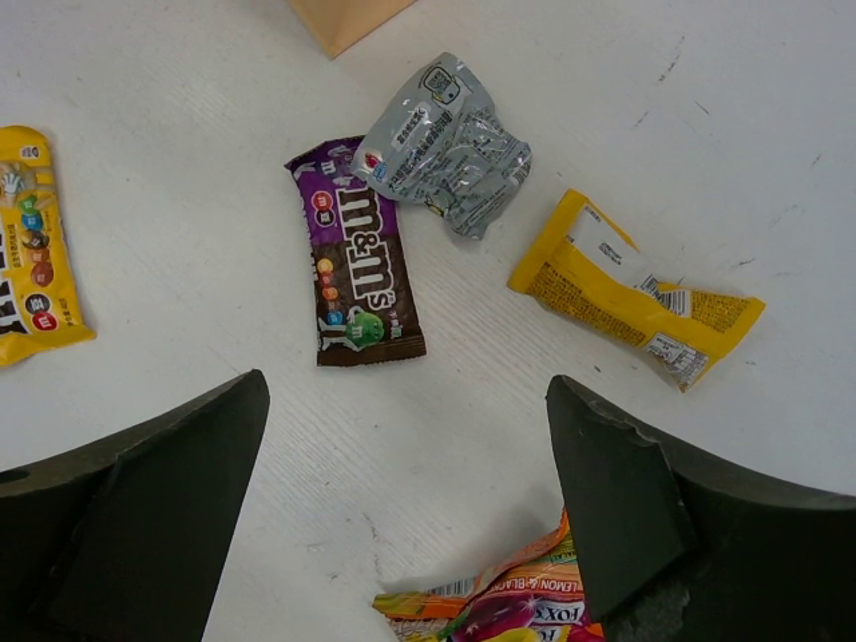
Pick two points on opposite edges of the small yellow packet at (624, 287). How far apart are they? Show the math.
Physical span ≈ 12.2 cm
Edges: (539, 237), (730, 351)
Span in pixels = √((730 − 539)² + (351 − 237)²) = 222 px
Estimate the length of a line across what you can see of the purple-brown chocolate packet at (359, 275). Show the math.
Physical span ≈ 12.8 cm
Edges: (338, 141), (373, 363)
Span in pixels = √((373 − 338)² + (363 − 141)²) = 225 px
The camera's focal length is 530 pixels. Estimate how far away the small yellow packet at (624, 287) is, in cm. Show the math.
Distance from the camera = focal length × physical span ÷ span in pixels = 530 × 12.2 ÷ 222 = 29.1 cm
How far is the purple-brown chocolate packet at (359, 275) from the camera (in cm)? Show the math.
Distance from the camera = focal length × physical span ÷ span in pixels = 530 × 12.8 ÷ 225 = 30.2 cm
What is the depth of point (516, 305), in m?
0.31
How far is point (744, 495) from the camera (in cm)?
6.7
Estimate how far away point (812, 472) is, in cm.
30.4
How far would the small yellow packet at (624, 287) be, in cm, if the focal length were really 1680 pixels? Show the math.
Distance from the camera = focal length × physical span ÷ span in pixels = 1680 × 12.2 ÷ 222 = 92.3 cm
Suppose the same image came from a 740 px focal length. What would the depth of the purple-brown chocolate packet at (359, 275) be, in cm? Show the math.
Distance from the camera = focal length × physical span ÷ span in pixels = 740 × 12.8 ÷ 225 = 42.1 cm
